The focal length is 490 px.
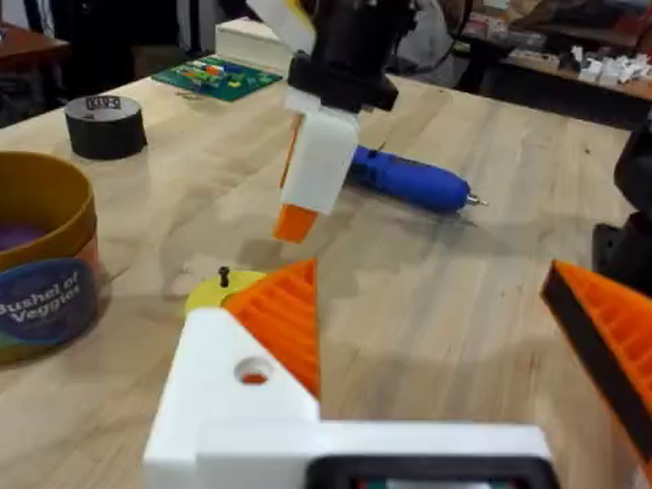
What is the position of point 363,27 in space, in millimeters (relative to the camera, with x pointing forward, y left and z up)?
(292, -22, 127)

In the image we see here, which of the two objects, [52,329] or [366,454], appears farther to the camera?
[52,329]

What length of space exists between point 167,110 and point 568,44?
61.63 inches

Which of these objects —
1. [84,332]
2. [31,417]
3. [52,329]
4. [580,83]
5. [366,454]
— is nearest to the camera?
[366,454]

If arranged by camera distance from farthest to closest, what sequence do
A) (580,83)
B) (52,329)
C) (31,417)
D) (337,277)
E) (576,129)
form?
1. (580,83)
2. (576,129)
3. (337,277)
4. (52,329)
5. (31,417)

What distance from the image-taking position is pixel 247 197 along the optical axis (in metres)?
0.552

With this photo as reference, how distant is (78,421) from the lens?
0.306m

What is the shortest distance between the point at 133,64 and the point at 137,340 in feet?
7.734

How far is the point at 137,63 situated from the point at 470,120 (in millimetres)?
2059

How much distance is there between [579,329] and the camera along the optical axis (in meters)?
0.186

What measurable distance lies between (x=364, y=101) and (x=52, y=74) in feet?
9.271

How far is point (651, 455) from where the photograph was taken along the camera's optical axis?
0.140 metres

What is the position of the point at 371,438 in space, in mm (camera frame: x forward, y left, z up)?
(104, -10, -41)

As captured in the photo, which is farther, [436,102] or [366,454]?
[436,102]

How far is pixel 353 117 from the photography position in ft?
1.060

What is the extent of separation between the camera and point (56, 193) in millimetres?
387

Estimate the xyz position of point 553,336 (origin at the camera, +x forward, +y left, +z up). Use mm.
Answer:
(418, -191, -77)

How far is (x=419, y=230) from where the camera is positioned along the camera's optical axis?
53.2 cm

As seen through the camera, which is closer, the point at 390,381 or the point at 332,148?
the point at 332,148

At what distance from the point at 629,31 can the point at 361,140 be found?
4.944 feet

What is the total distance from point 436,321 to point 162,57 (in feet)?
7.804

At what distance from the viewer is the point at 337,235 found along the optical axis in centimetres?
50.6

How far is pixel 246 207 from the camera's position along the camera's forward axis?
535 millimetres
